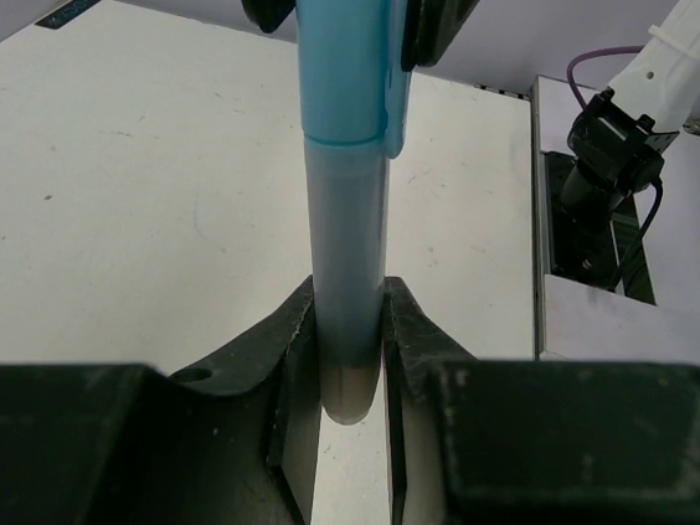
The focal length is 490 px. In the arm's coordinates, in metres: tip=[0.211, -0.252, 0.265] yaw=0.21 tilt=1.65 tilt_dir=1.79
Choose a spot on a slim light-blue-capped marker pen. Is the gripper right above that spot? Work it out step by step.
Slim light-blue-capped marker pen: pixel (348, 78)
Going straight down, the gripper lands at: (316, 507)
Gap right in the image: about -0.009 m, ignoring height (the point only appears right of the landing spot because of the viewpoint)
Gap up in the image: about -0.019 m, ignoring height (the point only appears above the landing spot because of the viewpoint)
Image right, in the arm's axes = (cos(yaw), sin(yaw)) = (cos(0.21), sin(0.21)) = (0.978, 0.208)
Image up, in the arm's axes = (-sin(yaw), cos(yaw)) = (-0.208, 0.978)
Move = gap right * image right + gap up * image up = -0.009 * (0.978, 0.208) + (-0.019) * (-0.208, 0.978) = (-0.005, -0.020) m
New position = tip + move = (0.211, -0.252) + (-0.005, -0.020) = (0.206, -0.272) m
Distance to move = sqrt((-0.005)^2 + (-0.020)^2) = 0.021 m
Lined up (within 0.02 m)? 0.021 >= 0.02, so no
